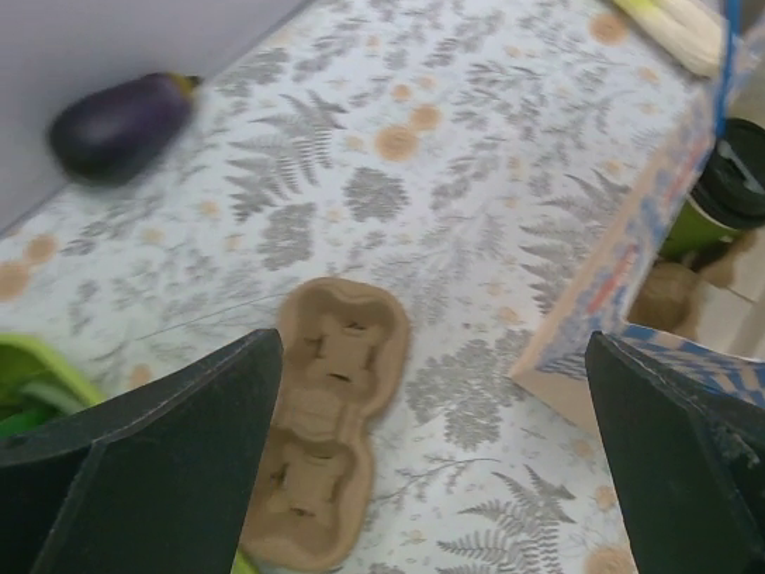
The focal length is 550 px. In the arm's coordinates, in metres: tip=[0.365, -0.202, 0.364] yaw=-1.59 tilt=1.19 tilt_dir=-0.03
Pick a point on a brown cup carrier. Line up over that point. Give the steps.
Brown cup carrier: at (345, 329)
Where the gripper would land: (430, 422)
Offset right in the picture: about -0.073 m
Offset up in the picture: about 0.074 m
Picture right, in the arm's axes = (cos(yaw), sin(yaw)) = (cos(-1.59), sin(-1.59)) = (-0.019, -1.000)
Picture up, in the arm's axes = (-sin(yaw), cos(yaw)) = (1.000, -0.019)
Move = offset right * picture right + offset up * picture up = -0.073 * (-0.019, -1.000) + 0.074 * (1.000, -0.019) = (0.075, 0.072) m
New position = tip + move = (0.365, -0.202) + (0.075, 0.072) = (0.440, -0.130) m
Distance to move = sqrt(0.075^2 + 0.072^2) = 0.104 m
Lined up before the move (within 0.02 m)? 0.104 >= 0.02, so no
